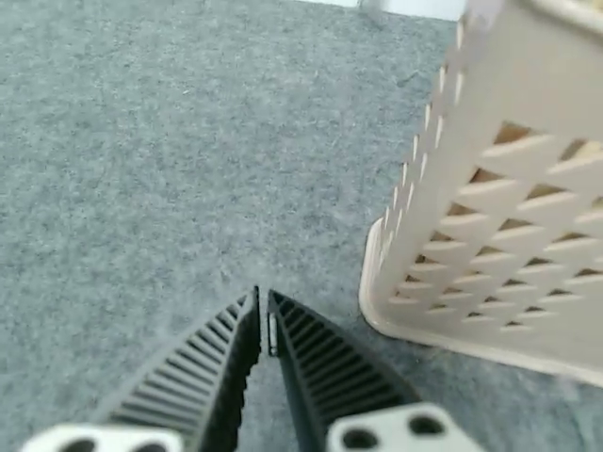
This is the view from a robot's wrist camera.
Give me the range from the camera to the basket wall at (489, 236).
12.1 cm.
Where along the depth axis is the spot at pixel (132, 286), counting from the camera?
19.3 cm.
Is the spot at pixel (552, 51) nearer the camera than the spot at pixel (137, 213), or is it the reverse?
The spot at pixel (552, 51).
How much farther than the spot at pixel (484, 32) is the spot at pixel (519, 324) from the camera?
7.5 cm.
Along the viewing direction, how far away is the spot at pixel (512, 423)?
17.1 cm.
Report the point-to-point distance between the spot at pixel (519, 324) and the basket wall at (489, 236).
5.8 cm.
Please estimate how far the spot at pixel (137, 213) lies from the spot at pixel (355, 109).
14.0 cm.
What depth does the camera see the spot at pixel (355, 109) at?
25.9 cm.
